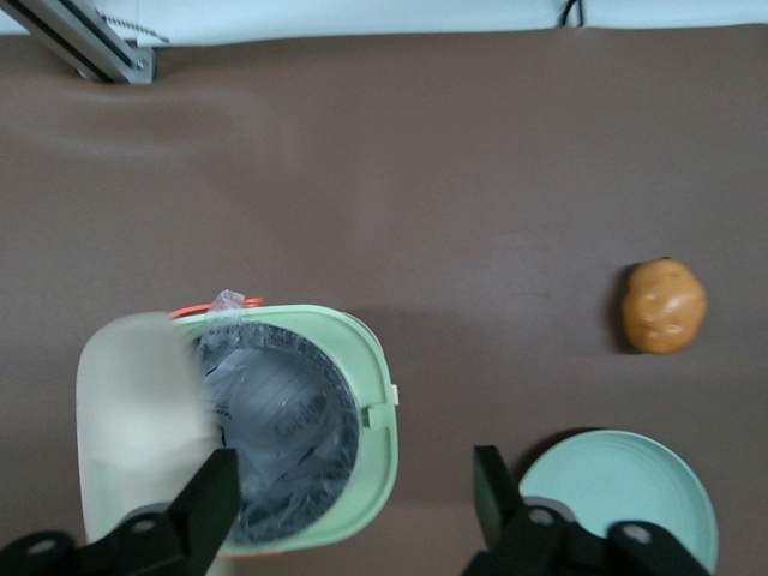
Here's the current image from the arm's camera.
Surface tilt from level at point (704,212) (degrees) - 0 deg
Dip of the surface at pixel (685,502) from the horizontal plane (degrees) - 33 deg
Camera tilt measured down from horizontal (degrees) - 87 deg
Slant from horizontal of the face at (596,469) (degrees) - 7 deg
